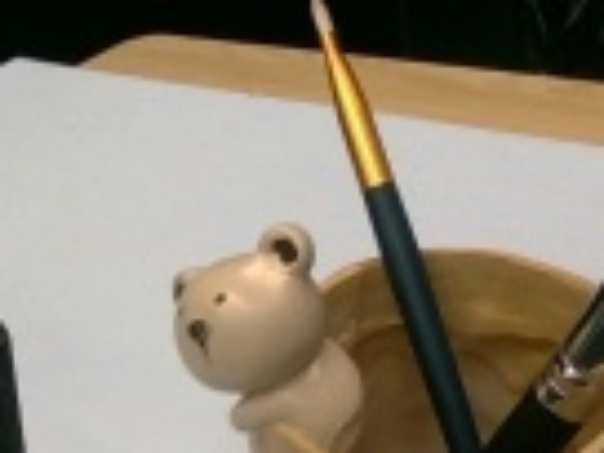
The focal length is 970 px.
**Question:** What distance is the thin paintbrush near (397, 259) from the camera at?
**Answer:** 19.8 cm

**Question:** How far is it from the thin paintbrush near (397, 259) over to the spot at pixel (504, 401)?
**Answer:** 4.6 cm

**Question:** Could you work out the distance between the spot at pixel (91, 410) and the spot at pixel (215, 237)?
**Answer:** 10.3 cm

**Question:** how much farther is the spot at pixel (379, 117) compared to the spot at pixel (361, 126)
**Answer:** 25.2 cm

**Question:** Give me the difference in range between the spot at pixel (148, 117) and the spot at pixel (91, 410), the first being farther.
**Answer:** 19.9 cm

**Question:** What's the camera depth reading for the spot at pixel (548, 219)?
**Answer:** 35.3 cm

